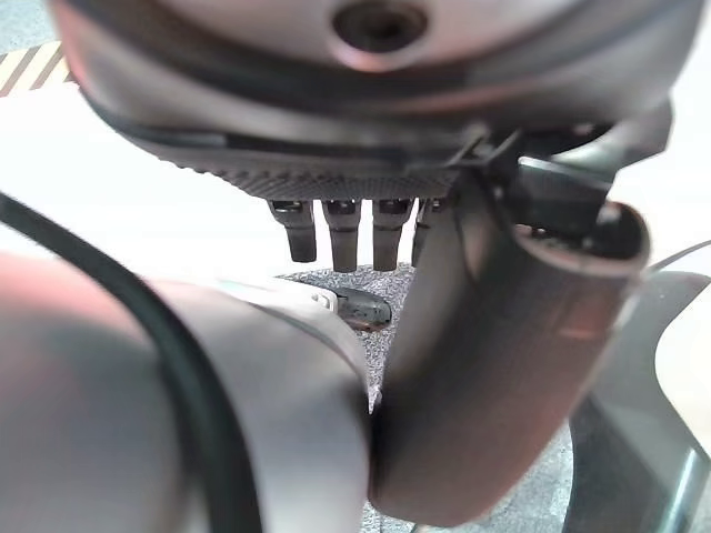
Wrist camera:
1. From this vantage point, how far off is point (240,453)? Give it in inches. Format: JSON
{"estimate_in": 2.4}
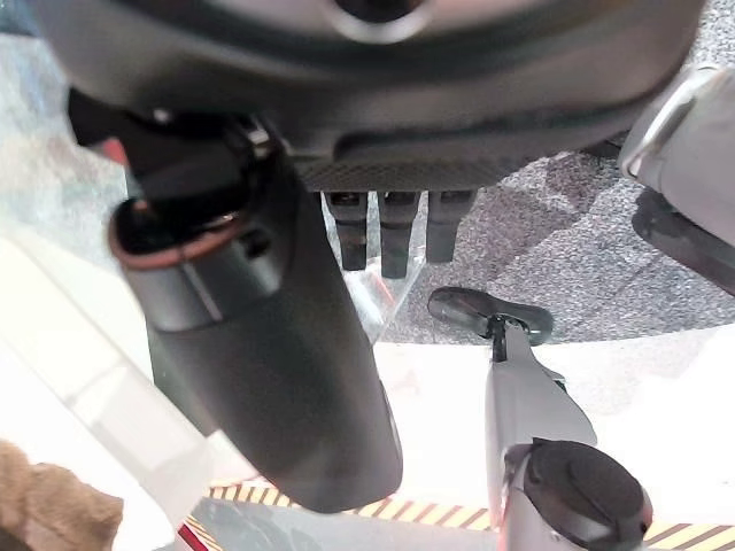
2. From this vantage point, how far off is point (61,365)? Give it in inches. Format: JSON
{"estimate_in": 12.5}
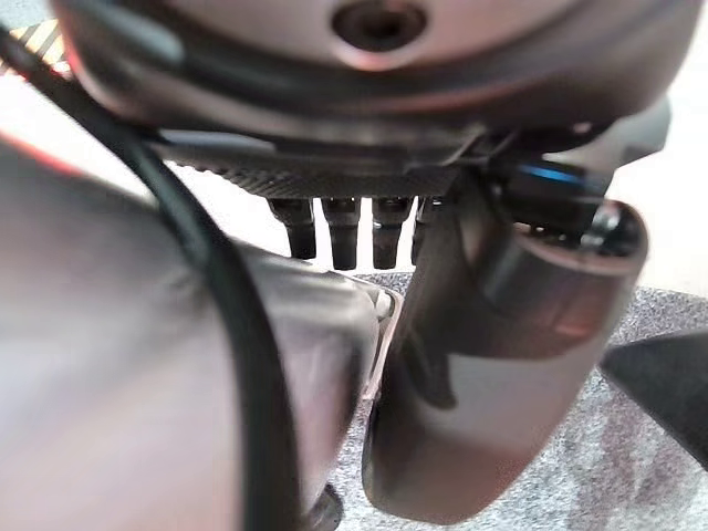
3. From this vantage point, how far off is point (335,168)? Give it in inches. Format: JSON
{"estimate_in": 2.6}
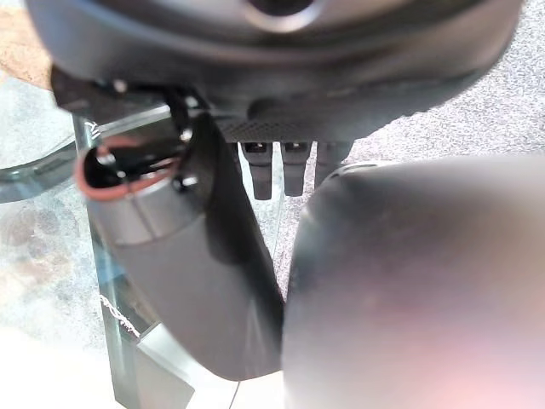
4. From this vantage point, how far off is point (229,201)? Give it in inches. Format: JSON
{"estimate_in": 2.6}
